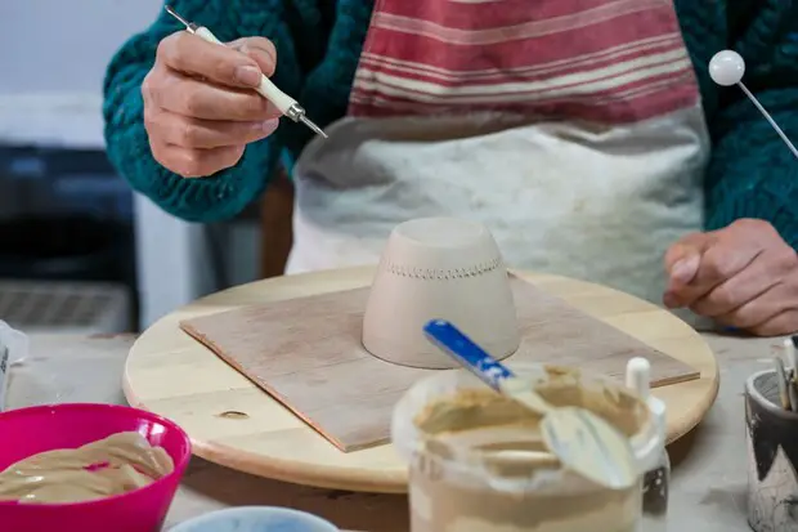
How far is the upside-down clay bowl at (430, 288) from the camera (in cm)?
115.8
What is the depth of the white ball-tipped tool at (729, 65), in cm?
112.5
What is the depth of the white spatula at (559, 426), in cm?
89.8
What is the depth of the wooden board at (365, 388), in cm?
117.7
